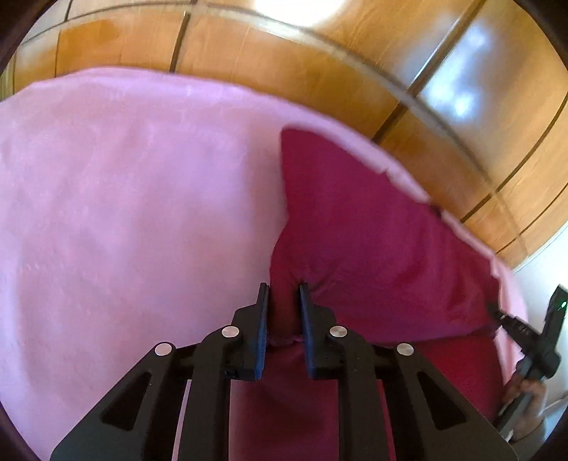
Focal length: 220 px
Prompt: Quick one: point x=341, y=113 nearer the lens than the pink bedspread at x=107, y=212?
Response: no

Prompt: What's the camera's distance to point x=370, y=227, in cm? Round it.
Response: roughly 16 cm

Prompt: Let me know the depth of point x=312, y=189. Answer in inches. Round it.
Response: roughly 6 in

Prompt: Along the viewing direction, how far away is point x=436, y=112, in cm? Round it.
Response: roughly 28 cm

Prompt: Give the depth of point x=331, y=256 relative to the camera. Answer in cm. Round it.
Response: roughly 14 cm

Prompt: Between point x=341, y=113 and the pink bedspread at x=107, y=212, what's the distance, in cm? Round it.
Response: roughly 36 cm

